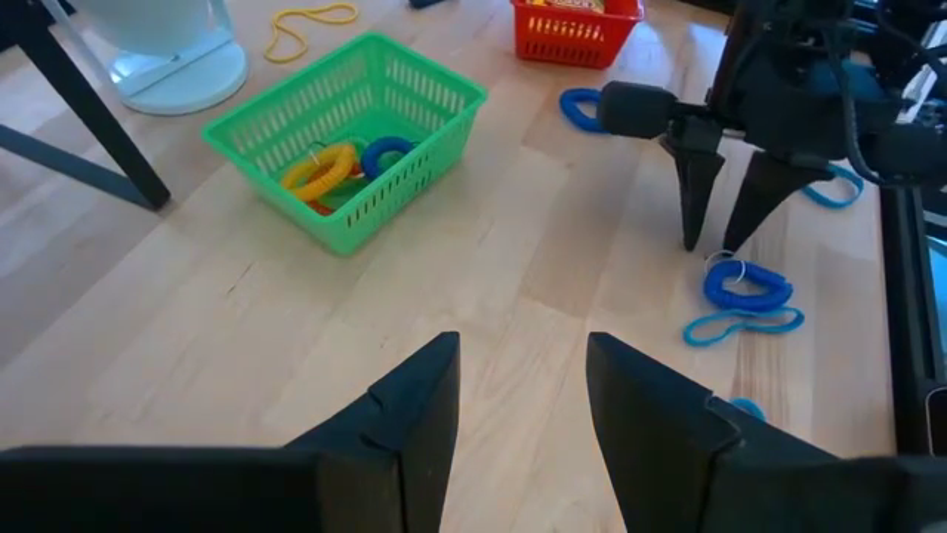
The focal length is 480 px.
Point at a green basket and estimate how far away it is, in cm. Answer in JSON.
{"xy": [373, 94], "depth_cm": 38.0}
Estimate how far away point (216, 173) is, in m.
0.344
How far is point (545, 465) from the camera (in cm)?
25.2
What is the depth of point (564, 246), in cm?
33.3
